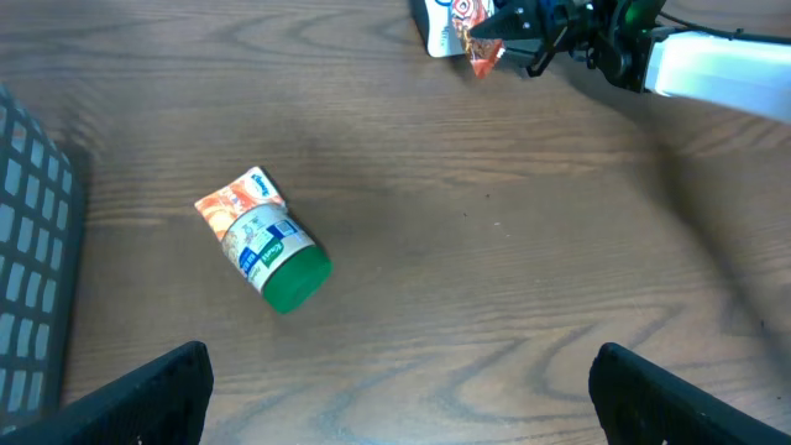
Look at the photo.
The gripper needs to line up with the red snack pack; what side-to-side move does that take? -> Right 10.6cm
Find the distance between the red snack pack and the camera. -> 45.3cm
